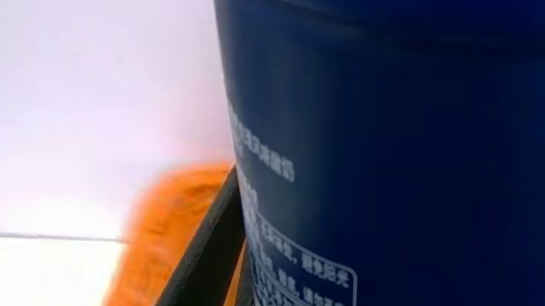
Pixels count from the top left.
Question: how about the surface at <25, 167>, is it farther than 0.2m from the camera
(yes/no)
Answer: Yes.

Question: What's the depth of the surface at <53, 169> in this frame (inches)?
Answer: 15.1in.

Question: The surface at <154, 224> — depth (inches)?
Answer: 12.8in.

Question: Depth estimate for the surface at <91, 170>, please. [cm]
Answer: 37.8cm.

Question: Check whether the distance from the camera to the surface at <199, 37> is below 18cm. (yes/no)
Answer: No.

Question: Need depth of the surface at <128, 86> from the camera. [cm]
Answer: 32.8cm.

